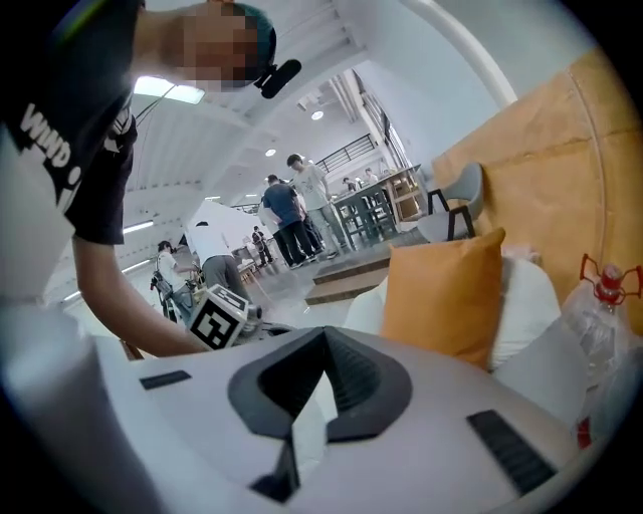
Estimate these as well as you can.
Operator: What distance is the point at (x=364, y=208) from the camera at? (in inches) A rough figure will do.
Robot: I'd say 82 in.
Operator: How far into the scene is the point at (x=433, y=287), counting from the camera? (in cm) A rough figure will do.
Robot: About 32 cm.
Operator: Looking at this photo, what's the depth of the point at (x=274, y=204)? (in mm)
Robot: Close to 2136 mm.
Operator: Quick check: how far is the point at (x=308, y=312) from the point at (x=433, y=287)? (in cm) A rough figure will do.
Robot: Around 148 cm.
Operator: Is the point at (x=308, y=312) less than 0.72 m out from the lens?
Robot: nope
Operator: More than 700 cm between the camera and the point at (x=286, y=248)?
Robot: nope
